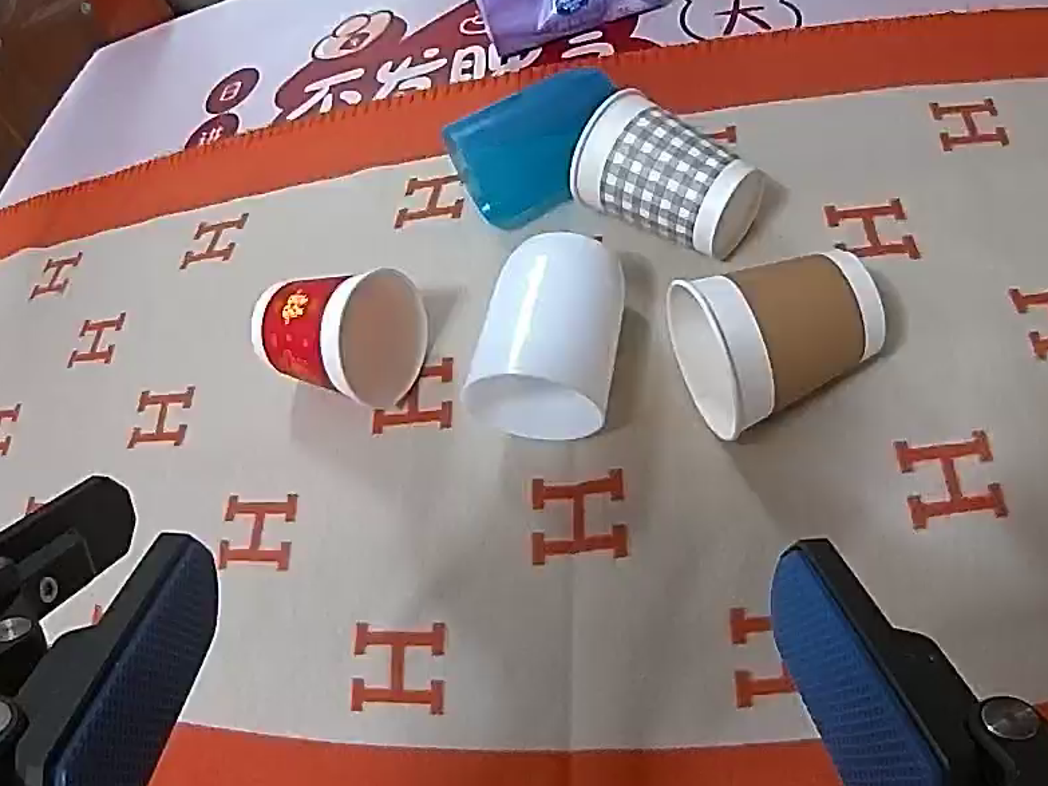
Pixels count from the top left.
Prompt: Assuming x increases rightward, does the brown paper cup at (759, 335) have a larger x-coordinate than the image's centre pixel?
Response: Yes.

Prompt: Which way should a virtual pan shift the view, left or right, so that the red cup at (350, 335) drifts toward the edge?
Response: Right.

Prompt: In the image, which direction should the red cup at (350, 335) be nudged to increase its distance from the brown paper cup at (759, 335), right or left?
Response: Left.

